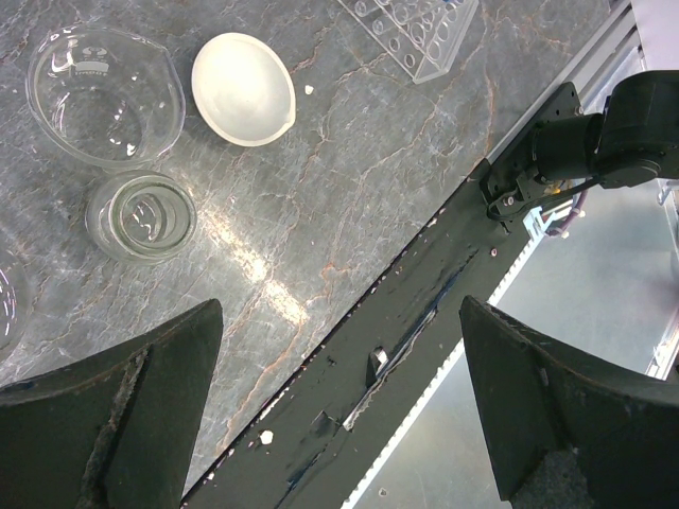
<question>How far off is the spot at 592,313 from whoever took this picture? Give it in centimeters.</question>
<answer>Approximately 55.4 cm.</answer>
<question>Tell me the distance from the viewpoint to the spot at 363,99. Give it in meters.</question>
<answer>Estimated at 0.325 m.</answer>
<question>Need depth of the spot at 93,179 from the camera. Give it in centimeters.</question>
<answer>22.7 cm or so.</answer>
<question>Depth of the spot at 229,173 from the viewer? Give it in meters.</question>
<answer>Around 0.269 m.</answer>
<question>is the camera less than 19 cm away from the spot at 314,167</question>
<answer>Nope</answer>
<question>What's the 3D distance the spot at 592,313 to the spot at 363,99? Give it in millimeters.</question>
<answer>Somewhere around 440 mm.</answer>
